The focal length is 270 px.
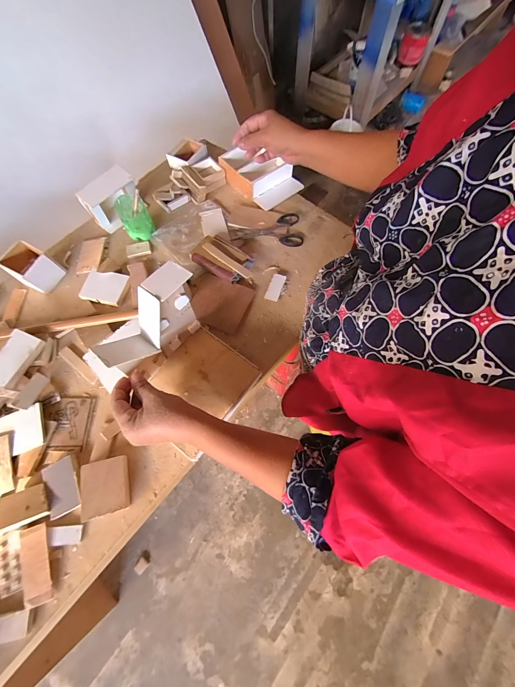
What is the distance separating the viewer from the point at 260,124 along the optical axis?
48.6 cm

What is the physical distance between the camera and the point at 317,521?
0.924 feet

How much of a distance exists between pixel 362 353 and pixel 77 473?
0.44 metres

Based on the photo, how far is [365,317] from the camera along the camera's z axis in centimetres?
25.2

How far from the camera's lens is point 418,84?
192.7 centimetres

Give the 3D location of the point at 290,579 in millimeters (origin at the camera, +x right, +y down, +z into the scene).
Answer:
(126, 900, 1034)

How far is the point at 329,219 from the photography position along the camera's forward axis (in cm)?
60.5

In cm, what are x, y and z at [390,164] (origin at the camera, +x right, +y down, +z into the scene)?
(20.2, -27.1, 41.2)

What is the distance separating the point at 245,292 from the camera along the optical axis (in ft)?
1.74

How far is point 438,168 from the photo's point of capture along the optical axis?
21.4 centimetres

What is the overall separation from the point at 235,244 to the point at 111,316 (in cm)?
28.6

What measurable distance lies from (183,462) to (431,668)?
130.5 cm

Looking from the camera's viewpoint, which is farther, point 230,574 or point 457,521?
point 230,574

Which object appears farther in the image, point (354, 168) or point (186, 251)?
point (186, 251)

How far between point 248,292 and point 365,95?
1.82m

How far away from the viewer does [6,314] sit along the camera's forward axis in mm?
531

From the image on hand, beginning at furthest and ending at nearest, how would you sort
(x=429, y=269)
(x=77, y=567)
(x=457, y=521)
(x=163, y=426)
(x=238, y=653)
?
(x=238, y=653)
(x=77, y=567)
(x=163, y=426)
(x=429, y=269)
(x=457, y=521)

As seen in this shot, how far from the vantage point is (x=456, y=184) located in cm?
20.6

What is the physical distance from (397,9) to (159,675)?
2912 millimetres

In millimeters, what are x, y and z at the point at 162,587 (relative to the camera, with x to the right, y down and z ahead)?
(-362, 930, 1035)

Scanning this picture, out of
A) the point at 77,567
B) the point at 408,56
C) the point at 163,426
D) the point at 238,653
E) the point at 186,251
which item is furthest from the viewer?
the point at 408,56

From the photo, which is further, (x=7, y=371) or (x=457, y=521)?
(x=7, y=371)

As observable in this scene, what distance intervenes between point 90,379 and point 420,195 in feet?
1.73
